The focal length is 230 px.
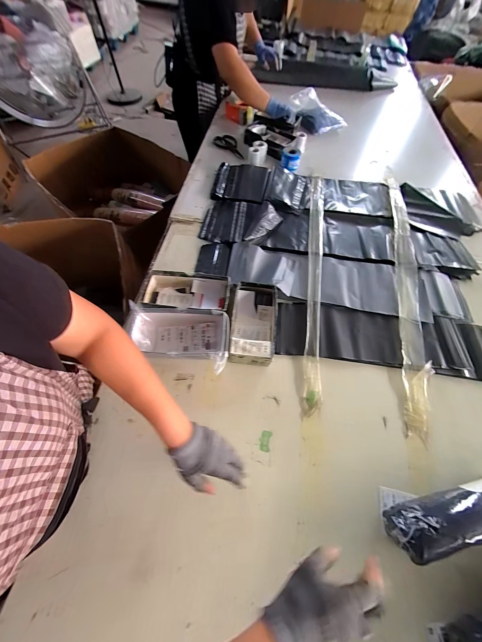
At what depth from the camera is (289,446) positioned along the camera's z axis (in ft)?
1.617

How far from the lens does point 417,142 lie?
1.057 metres

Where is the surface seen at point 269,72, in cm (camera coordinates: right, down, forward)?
(11.9, -104.4, 94.6)

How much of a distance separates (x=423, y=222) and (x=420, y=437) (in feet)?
2.350

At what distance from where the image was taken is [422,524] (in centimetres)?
38.0

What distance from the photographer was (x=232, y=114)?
93.7 centimetres

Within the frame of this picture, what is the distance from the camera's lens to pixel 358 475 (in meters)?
0.474

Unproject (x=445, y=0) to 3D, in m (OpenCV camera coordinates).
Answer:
(1.327, -2.084, 1.467)

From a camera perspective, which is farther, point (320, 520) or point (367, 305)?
point (367, 305)

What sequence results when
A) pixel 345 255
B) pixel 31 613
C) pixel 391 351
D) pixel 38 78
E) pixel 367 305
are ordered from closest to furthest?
1. pixel 31 613
2. pixel 391 351
3. pixel 367 305
4. pixel 345 255
5. pixel 38 78

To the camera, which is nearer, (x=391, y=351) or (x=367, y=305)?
(x=391, y=351)

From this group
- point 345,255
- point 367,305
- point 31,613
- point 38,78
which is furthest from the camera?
point 38,78

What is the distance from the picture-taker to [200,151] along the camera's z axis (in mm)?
881

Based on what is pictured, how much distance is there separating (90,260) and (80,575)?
89.4cm

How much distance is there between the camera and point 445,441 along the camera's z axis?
50.2cm

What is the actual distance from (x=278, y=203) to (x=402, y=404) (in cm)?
73.5

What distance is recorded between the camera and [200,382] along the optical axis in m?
0.550

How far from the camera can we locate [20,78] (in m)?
1.149

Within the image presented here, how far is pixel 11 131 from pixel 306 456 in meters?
2.131

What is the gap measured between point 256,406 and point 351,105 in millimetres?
1385

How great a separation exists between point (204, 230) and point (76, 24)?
1.395 metres

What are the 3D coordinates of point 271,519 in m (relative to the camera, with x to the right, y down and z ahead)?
(0.059, 0.385, 0.436)

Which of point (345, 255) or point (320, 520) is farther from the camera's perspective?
point (345, 255)
